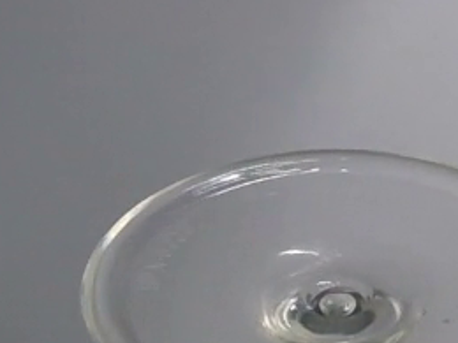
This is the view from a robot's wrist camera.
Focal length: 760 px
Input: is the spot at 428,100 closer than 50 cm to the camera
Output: no
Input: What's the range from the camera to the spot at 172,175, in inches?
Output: 27 in
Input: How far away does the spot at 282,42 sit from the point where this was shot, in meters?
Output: 0.68 m
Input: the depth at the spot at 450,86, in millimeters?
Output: 636 mm
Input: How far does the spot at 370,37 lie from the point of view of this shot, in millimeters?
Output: 658 mm
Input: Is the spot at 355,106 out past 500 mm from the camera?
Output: yes
